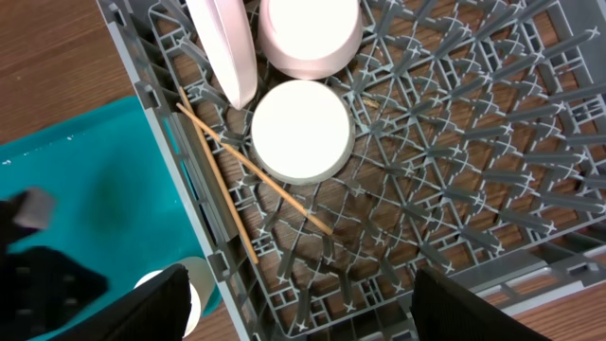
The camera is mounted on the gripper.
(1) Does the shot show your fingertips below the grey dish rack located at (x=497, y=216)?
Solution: yes
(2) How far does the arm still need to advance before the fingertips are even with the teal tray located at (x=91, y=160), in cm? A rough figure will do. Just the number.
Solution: 31
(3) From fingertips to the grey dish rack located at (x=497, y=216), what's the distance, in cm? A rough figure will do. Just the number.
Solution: 37
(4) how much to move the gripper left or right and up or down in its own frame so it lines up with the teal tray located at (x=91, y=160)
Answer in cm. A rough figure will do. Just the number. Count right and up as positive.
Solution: (-29, -9)
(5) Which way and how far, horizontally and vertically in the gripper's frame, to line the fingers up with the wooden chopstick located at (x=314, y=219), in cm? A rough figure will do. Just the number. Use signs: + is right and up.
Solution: (2, -13)
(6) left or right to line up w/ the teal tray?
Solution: left
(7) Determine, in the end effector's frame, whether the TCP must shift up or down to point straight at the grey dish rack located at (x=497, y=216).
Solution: down
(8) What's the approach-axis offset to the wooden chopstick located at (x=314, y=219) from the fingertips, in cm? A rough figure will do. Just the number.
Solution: 23
